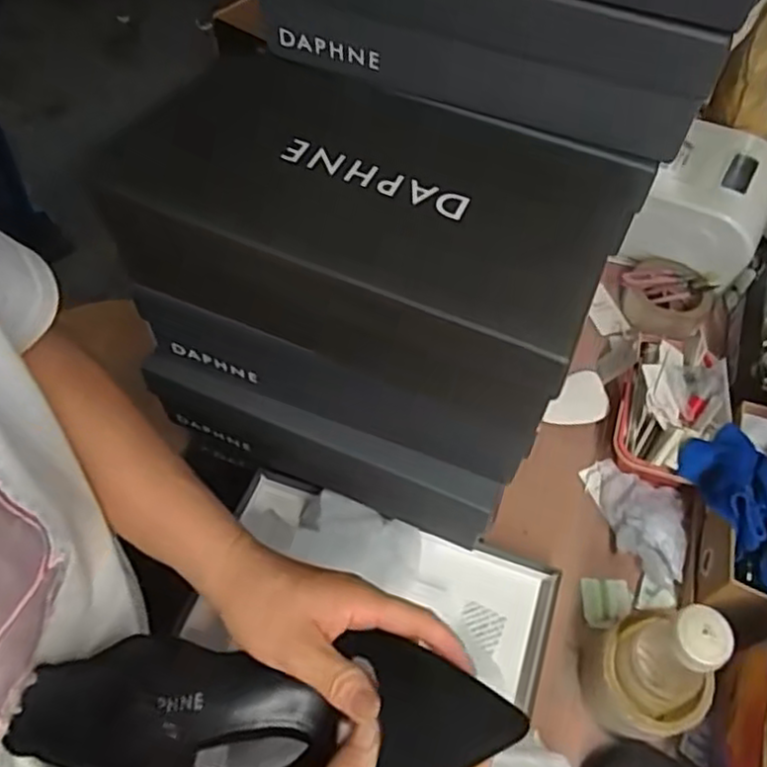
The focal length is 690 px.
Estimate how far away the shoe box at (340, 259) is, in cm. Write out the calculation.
Endpoints: (102, 153), (593, 295)
Physical size: about 33.9 cm
Size in the image = sqrt((593 - 102)^2 + (295 - 153)^2) = 511 px
Depth = focal length * physical size / size in the image = 690 * 33.9 / 511 = 45.8 cm
